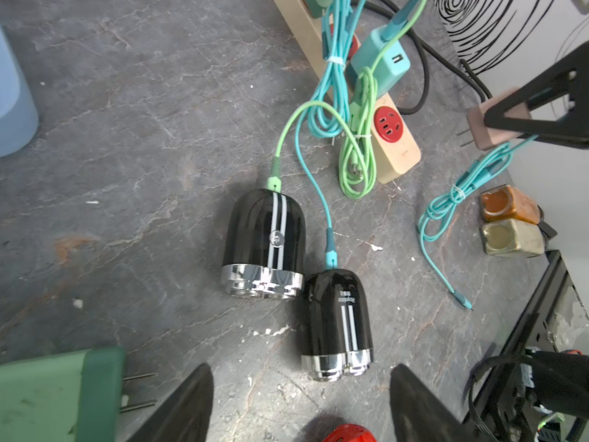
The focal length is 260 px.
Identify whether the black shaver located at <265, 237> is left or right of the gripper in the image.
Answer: left
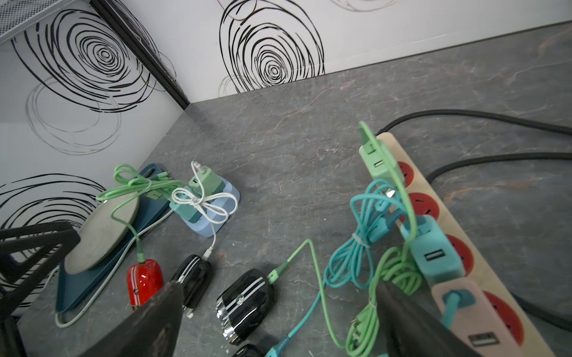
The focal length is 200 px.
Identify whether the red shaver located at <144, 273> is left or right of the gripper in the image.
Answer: left
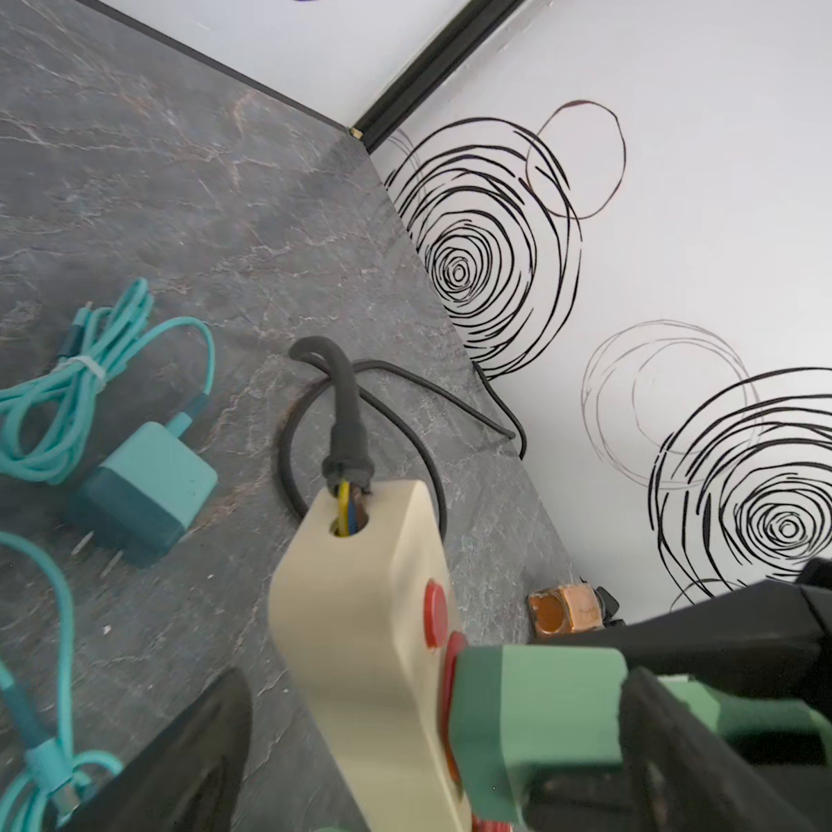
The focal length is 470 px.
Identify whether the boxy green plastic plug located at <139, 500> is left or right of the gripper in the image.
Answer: left
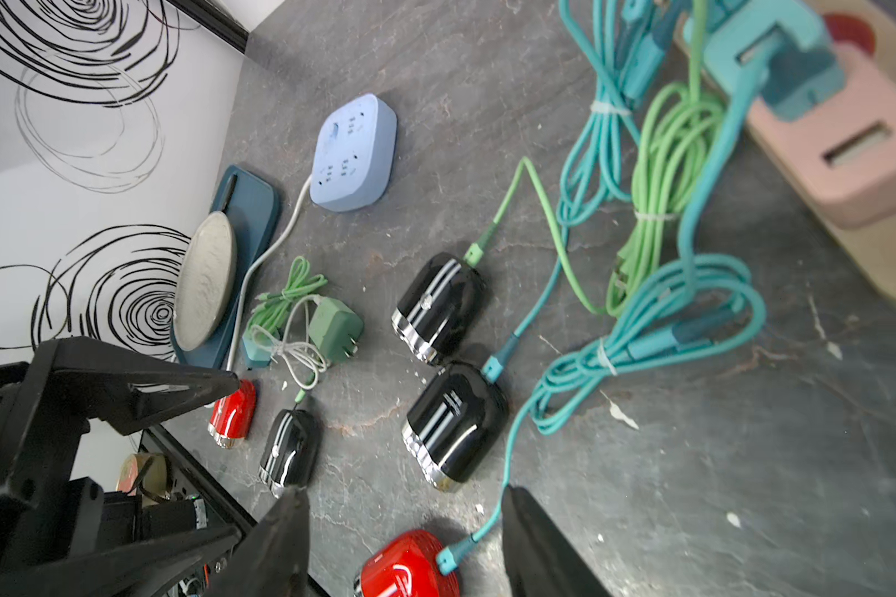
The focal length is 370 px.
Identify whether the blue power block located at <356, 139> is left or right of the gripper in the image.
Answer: left
